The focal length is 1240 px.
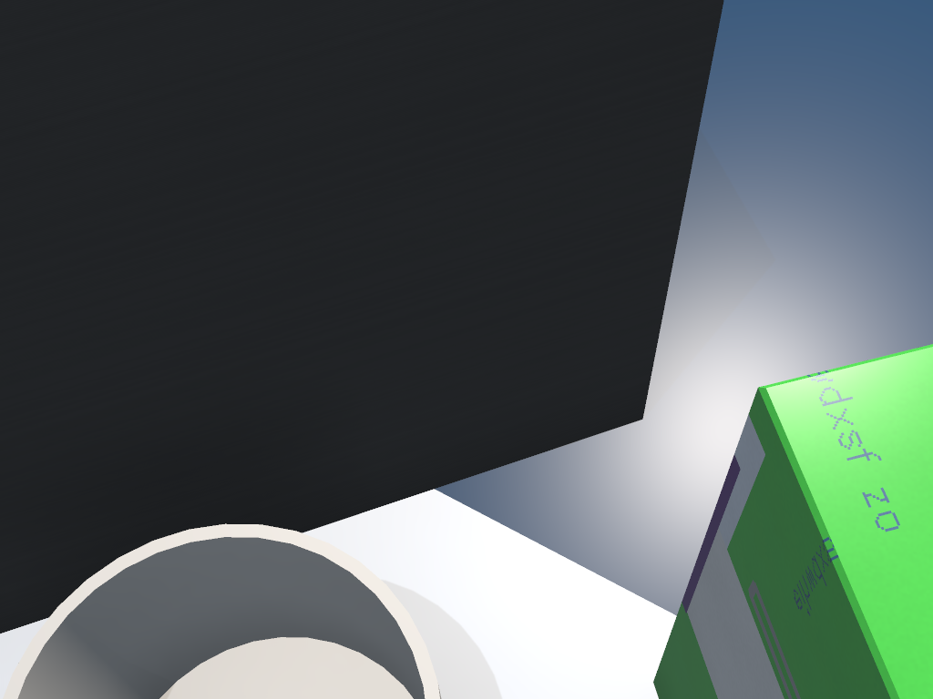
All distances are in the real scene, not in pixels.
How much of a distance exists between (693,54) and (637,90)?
1.2 centimetres

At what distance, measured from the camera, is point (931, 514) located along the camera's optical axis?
0.17 m

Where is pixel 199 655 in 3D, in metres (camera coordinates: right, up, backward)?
(-0.069, -0.079, -0.320)

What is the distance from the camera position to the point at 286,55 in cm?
19.4

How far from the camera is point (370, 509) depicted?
34.8cm

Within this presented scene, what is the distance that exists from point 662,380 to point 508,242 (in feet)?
0.40

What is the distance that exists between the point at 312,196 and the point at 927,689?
0.13 meters

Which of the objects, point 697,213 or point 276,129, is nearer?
point 276,129

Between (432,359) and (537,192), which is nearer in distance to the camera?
(537,192)

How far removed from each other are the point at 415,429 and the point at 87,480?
0.08 m

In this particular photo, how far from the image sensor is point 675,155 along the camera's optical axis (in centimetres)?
25.2

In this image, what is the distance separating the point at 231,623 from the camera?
31.1 centimetres

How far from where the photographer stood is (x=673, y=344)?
372 mm

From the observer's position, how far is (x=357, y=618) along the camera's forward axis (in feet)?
0.96

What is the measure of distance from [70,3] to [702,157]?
0.887ft

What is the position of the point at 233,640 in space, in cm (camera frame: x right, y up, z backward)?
(-6.0, -7.6, -32.1)

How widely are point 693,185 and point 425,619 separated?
0.17 meters

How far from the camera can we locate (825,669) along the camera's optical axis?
7.11 inches

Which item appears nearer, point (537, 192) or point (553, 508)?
point (537, 192)

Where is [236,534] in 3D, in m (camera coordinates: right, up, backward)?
(-0.049, -0.040, -0.265)

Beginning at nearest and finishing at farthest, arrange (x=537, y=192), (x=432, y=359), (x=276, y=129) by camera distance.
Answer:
1. (x=276, y=129)
2. (x=537, y=192)
3. (x=432, y=359)

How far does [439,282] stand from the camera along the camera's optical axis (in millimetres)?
263

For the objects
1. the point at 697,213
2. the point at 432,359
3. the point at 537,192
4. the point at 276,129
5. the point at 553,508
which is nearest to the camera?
the point at 276,129
